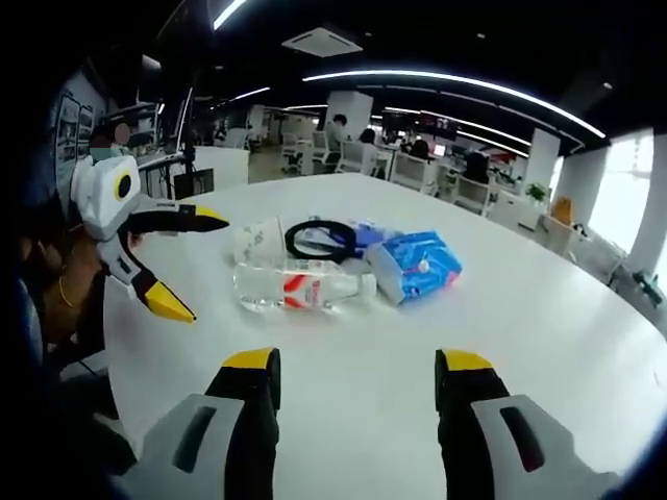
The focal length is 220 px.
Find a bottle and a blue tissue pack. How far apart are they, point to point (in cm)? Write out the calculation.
Bottle: pixel (302, 283), depth ~ 25.8 cm
Blue tissue pack: pixel (415, 265), depth ~ 31.4 cm
Gap across the image ~ 15.1 cm
Depth gap = 31.4 - 25.8 = 5.6 cm
Straight-line distance = sqrt(gap across the image**2 + depth gap**2) = sqrt(15.1**2 + 5.6**2) = 16.1 cm
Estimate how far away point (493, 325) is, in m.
0.298
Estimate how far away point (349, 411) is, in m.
0.172
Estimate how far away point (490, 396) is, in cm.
6.1
